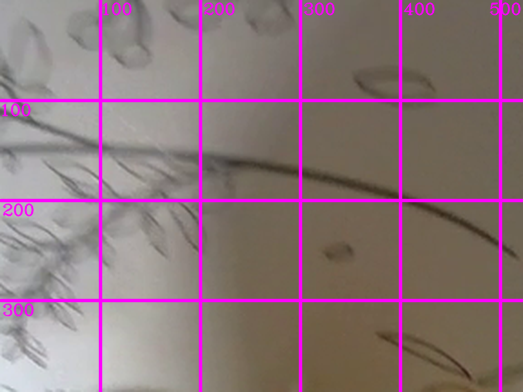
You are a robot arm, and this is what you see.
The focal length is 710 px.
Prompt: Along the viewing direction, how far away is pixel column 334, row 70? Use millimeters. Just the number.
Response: 64

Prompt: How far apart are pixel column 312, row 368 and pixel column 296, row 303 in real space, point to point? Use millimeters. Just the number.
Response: 10

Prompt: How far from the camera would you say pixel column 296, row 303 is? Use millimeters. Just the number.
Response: 80

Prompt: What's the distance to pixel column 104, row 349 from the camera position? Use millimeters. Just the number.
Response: 90

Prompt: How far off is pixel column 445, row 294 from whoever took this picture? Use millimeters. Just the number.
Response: 75

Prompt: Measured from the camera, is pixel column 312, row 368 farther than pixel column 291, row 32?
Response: Yes.

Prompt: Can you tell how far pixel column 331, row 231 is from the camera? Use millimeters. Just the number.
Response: 74

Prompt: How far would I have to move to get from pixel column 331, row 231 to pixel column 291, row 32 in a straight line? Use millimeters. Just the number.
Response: 22

